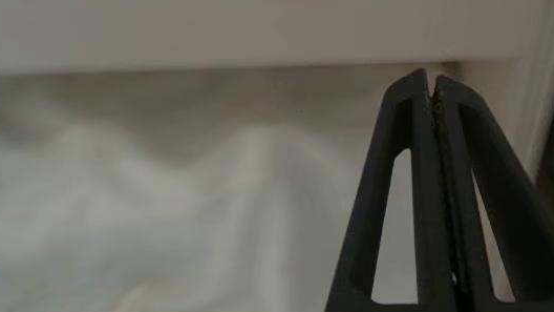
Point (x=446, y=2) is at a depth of 0.479m.
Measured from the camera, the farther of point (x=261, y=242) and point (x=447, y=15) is point (x=261, y=242).
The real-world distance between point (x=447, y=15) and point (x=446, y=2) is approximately 0.011m.
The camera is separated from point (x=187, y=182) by 0.751m.
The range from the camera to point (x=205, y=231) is 0.774m.
